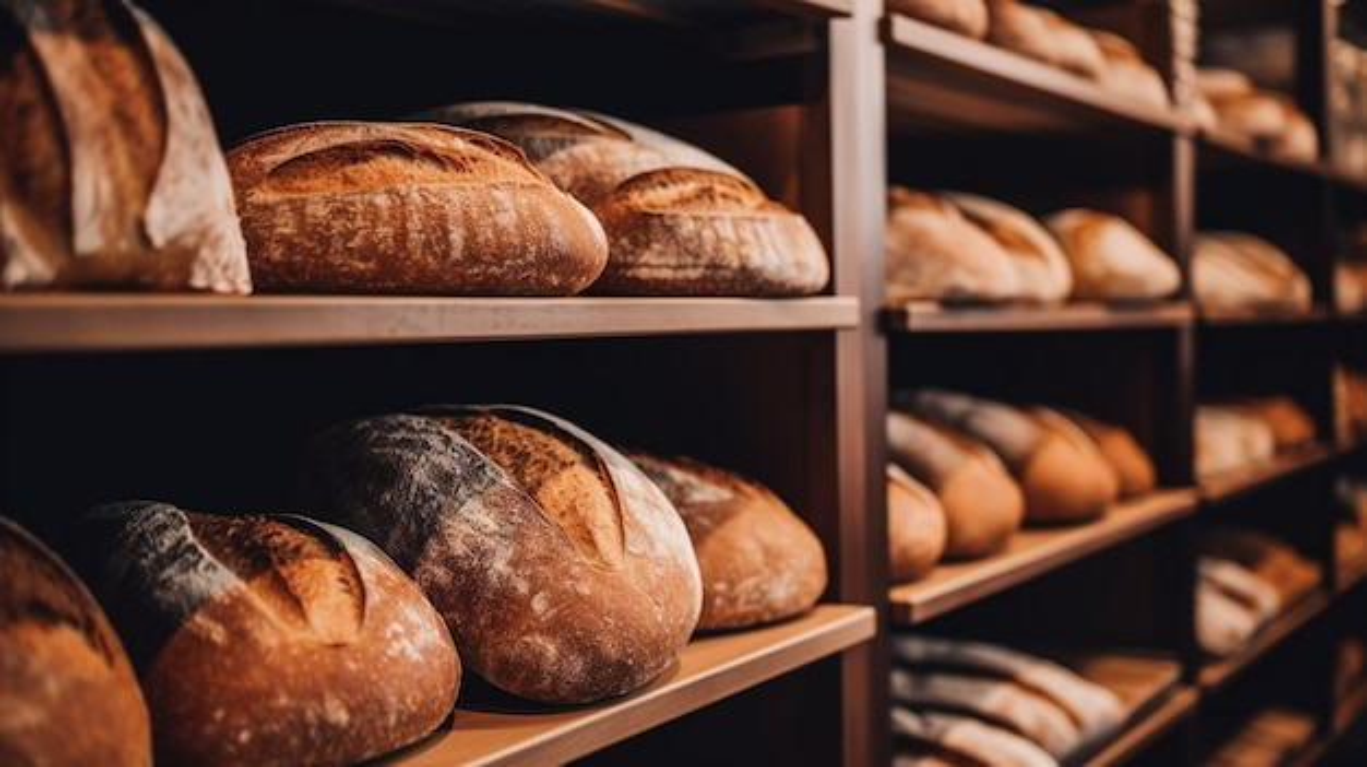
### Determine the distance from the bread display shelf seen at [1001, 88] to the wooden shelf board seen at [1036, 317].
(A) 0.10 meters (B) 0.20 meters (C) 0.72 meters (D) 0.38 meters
D

